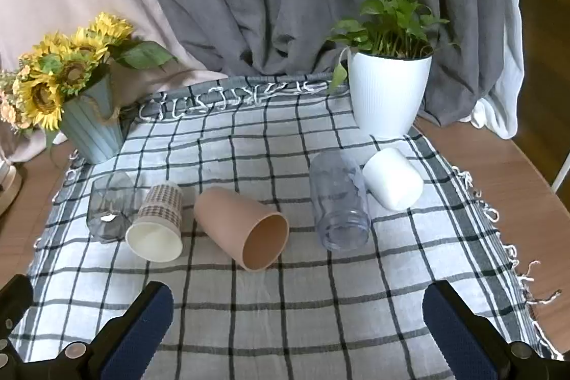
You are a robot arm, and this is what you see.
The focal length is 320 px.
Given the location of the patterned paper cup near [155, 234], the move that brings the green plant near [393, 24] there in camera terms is 32 cm to the left, 31 cm down and 6 cm back.
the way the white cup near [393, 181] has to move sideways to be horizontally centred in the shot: left.
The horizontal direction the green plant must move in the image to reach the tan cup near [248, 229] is left.
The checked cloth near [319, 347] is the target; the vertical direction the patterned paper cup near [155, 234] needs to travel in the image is down.
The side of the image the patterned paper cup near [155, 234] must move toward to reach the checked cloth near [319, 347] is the right.
